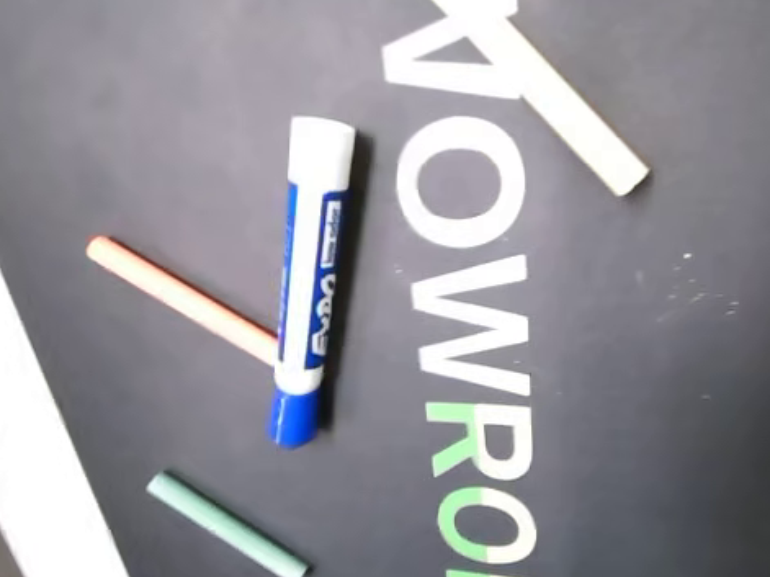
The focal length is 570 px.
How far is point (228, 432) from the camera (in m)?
0.240
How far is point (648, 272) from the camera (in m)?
0.170
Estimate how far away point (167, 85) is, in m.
0.183
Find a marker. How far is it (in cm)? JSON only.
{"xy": [321, 143], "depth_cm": 16.1}
